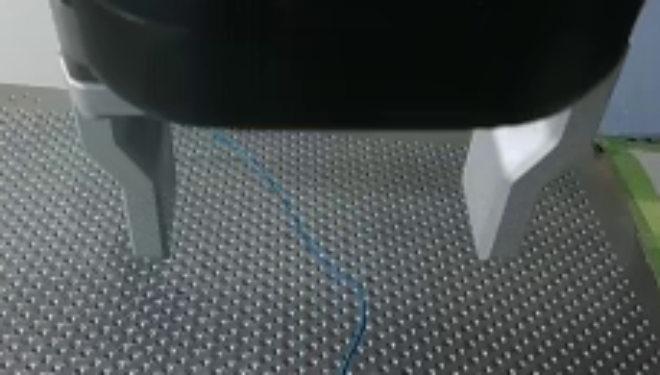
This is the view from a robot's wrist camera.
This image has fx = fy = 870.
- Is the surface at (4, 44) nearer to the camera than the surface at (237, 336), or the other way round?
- the surface at (237, 336)
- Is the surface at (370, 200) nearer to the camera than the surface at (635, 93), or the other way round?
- the surface at (370, 200)
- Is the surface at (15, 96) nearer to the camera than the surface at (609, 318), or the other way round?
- the surface at (609, 318)
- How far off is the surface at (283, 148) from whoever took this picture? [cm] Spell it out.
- one hundred three centimetres
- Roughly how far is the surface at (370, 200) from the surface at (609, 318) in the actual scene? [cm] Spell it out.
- twenty-seven centimetres
